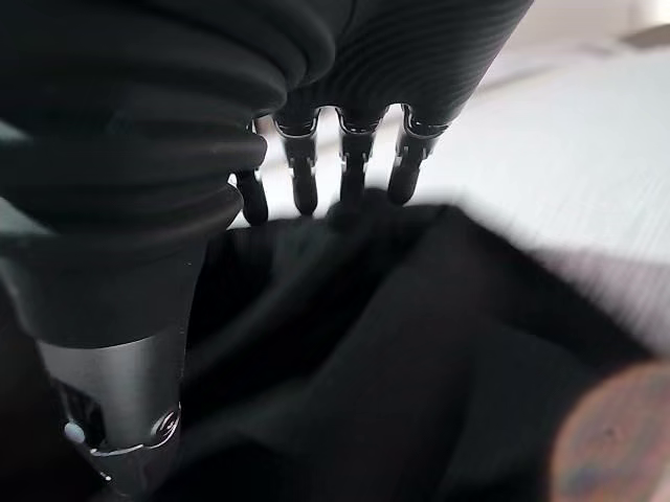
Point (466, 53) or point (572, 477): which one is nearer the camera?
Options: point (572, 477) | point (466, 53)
point (466, 53)
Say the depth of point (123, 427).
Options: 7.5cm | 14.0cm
7.5cm
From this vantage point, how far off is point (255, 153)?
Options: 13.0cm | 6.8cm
6.8cm
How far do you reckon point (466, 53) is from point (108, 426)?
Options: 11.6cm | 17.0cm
11.6cm
